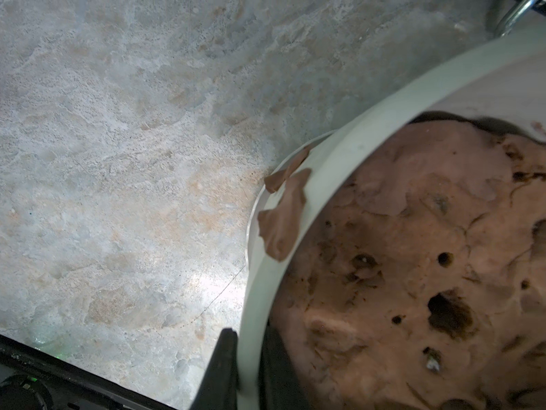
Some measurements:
How far from the camera would you say the spot at (x=95, y=273) is? Tell me briefly.

Roughly 23.4 cm from the viewpoint.

From where this photo was taken, how far away is the spot at (x=280, y=274)? Tell me briefly.

The camera is 7.5 cm from the spot at (x=280, y=274).

Are the camera and the spot at (x=5, y=257) separated by more than 50 cm? Return a boolean.

false

Tell me the distance from the camera to the spot at (x=14, y=112). Tell me briefly.

I'd estimate 21.2 cm.

Find the distance between the spot at (x=60, y=158) and the camera. Tell me briefly.

The camera is 22.0 cm from the spot at (x=60, y=158).

